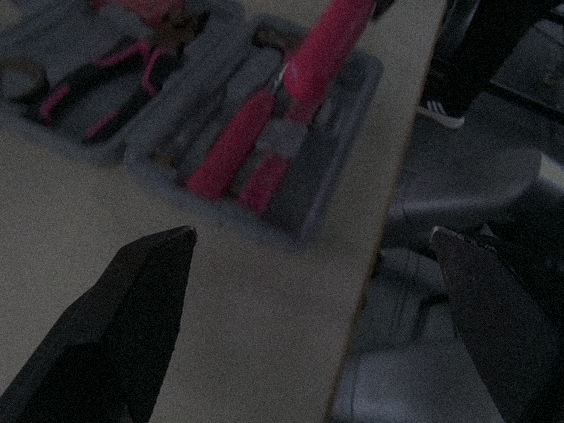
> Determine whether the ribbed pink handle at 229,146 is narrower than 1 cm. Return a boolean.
False
